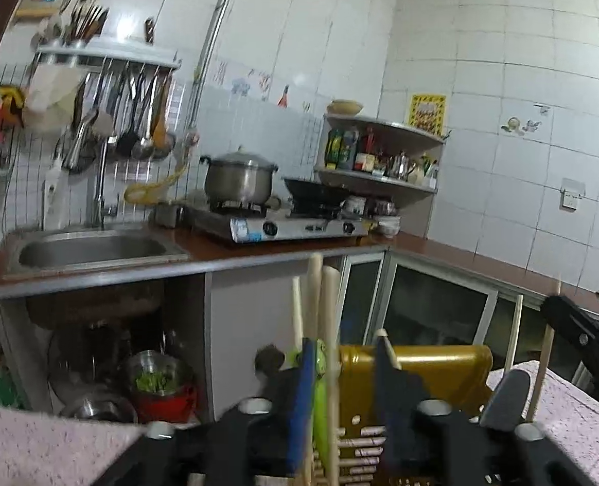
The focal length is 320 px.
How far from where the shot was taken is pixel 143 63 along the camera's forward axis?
93.8 cm

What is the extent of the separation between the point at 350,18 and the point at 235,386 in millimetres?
2137

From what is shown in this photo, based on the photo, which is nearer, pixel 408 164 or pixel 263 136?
pixel 263 136

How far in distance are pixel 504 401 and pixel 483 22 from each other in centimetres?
231.4

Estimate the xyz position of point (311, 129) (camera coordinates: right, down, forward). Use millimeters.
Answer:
(56, -648, 1740)

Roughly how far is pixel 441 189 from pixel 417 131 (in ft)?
1.322

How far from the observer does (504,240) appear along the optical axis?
153.1 cm

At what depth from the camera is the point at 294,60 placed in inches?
59.38

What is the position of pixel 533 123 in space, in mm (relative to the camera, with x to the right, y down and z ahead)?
(1286, -725, 1353)

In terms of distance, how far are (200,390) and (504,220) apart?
171.5cm

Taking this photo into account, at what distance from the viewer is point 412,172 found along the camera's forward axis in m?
1.723

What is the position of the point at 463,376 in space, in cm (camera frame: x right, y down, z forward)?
(10.2, 8.4, 16.9)

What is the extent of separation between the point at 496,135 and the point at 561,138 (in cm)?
40.0

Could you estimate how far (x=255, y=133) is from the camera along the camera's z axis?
4.873ft

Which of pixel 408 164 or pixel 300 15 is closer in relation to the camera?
pixel 300 15

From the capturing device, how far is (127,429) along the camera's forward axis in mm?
248

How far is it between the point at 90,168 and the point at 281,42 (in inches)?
43.01

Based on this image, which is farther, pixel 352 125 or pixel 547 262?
pixel 352 125

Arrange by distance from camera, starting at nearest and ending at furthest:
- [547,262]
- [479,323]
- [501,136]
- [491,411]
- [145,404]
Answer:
[491,411] < [145,404] < [479,323] < [547,262] < [501,136]

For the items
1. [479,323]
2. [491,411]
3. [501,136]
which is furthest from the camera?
[501,136]

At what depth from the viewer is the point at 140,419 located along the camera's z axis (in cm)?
82.5

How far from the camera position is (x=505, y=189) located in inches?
59.71

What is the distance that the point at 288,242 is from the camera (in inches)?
43.97
